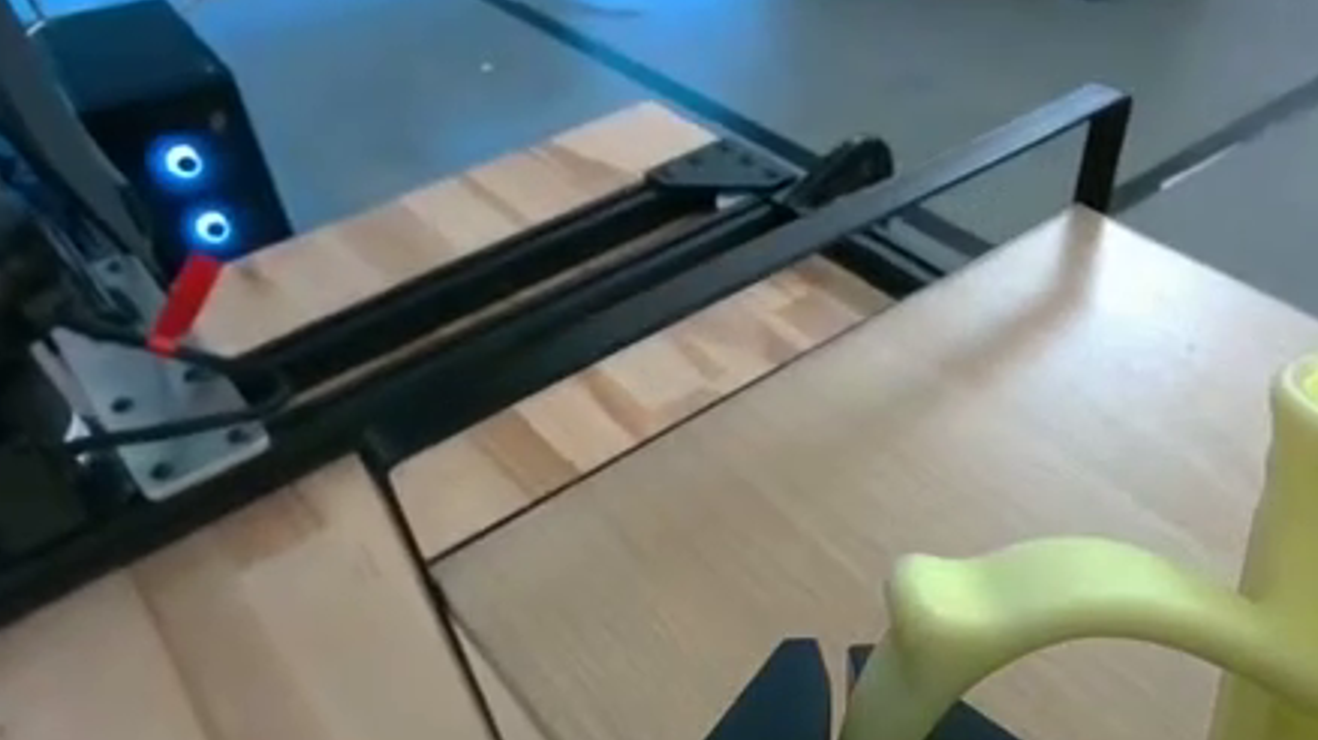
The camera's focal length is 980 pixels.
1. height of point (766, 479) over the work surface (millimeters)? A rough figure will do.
~0 mm
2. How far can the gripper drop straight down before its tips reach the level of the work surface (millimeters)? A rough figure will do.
~49 mm
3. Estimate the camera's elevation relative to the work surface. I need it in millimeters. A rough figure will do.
~143 mm
